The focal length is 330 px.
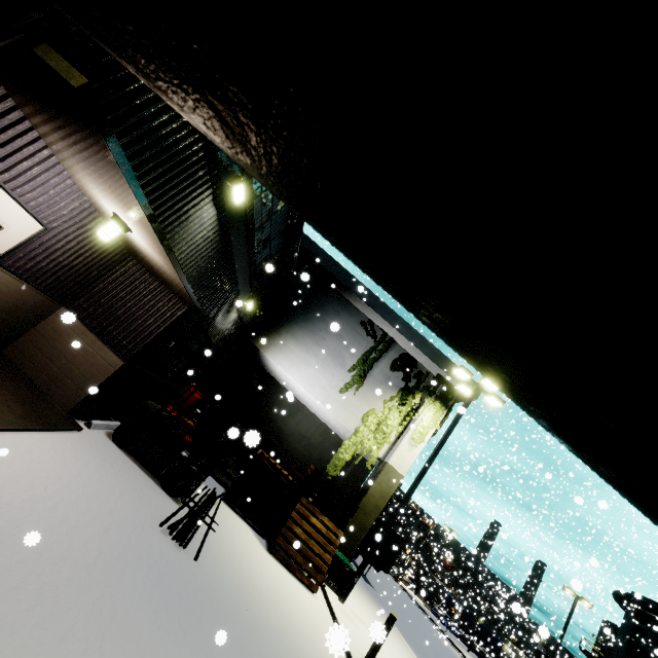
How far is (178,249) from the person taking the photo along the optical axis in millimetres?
6164

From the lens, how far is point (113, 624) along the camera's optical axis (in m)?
3.57

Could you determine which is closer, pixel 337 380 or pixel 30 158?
pixel 30 158

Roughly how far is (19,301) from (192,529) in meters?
5.89

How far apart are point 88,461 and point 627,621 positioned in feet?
164

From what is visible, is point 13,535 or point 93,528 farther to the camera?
point 93,528

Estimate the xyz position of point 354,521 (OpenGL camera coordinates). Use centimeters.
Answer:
(105, -804, -1373)

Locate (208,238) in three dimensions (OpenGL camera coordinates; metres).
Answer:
(-2.46, 1.86, -6.71)

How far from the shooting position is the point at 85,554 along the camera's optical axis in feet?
13.5

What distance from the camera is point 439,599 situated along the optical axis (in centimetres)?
5606

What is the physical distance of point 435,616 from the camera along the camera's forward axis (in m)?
39.6

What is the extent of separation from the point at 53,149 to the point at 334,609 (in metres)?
13.0

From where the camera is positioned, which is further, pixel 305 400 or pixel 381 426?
pixel 305 400

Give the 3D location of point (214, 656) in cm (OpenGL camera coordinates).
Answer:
(-153, -437, -439)

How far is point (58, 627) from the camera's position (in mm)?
3080

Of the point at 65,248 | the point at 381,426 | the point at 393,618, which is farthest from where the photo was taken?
the point at 381,426

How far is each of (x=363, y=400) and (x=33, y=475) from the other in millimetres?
12641

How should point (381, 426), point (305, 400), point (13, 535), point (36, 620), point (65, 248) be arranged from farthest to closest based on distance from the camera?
point (305, 400) → point (381, 426) → point (65, 248) → point (13, 535) → point (36, 620)

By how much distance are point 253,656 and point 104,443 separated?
17.2 ft

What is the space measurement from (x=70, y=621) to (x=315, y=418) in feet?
52.6

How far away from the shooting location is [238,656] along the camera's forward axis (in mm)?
4777

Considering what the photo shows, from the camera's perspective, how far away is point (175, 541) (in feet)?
20.4

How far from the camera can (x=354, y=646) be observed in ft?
27.8
